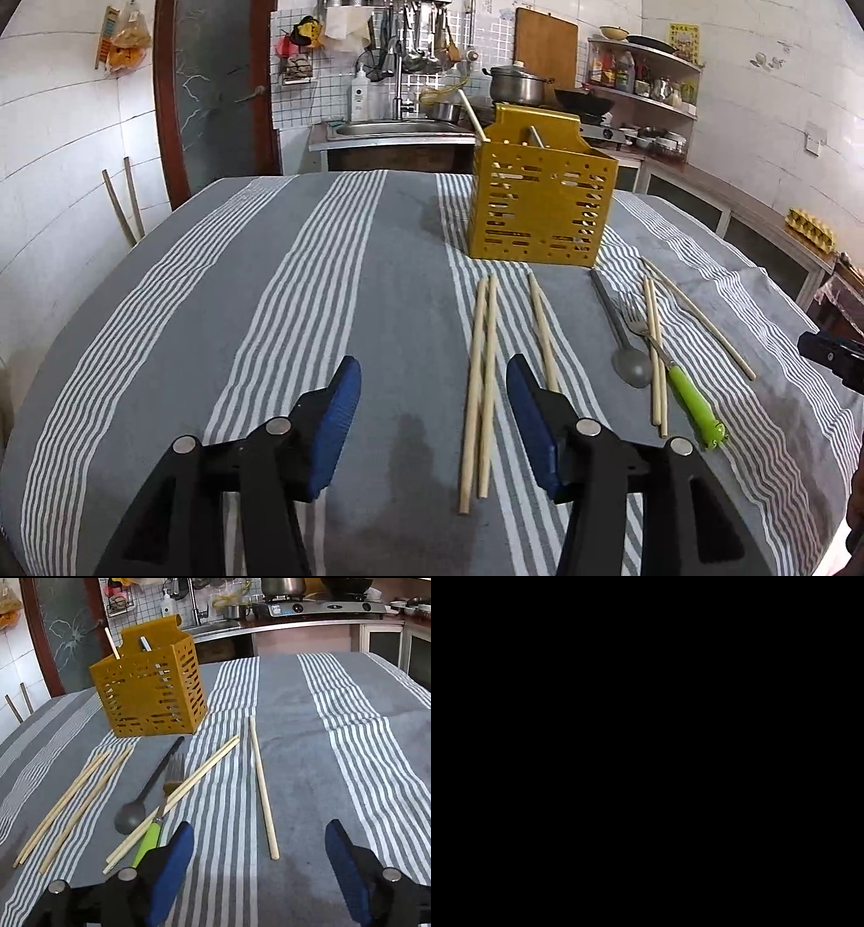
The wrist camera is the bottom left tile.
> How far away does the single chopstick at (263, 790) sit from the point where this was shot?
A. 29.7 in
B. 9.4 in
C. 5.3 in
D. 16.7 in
B. 9.4 in
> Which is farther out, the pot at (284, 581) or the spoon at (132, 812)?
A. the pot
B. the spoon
A. the pot
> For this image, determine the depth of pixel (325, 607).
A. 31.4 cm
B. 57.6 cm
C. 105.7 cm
C. 105.7 cm
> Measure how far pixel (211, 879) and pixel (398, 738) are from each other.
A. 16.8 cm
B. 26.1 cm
B. 26.1 cm
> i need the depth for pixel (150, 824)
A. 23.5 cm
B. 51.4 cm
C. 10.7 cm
A. 23.5 cm
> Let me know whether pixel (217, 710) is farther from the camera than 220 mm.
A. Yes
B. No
A. Yes
